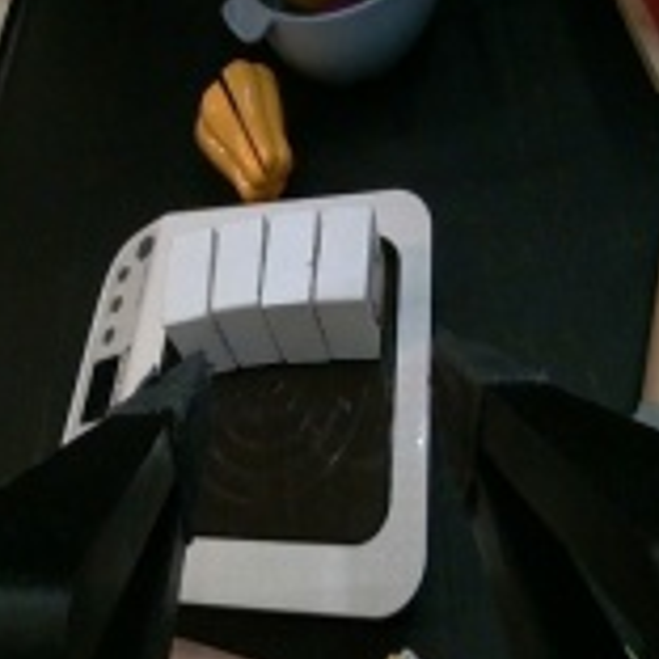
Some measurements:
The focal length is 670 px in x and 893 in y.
The picture puts the white keyboard at pixel <264, 382> at a depth of 324 mm.
The spot at <576, 82> lies at roughly 362 mm from the camera.
Of the pair the spot at <247, 65> and the spot at <340, 432>, the one farther out is the spot at <247, 65>.
The straight-line distance between the white keyboard at pixel <264, 382> and the spot at <251, 6> is 179 mm.
The distance separating the spot at <247, 65> and the spot at <576, 82> is roughly 188 mm.
The straight-line distance between the spot at <340, 432> and the spot at <73, 302> is 197 mm.
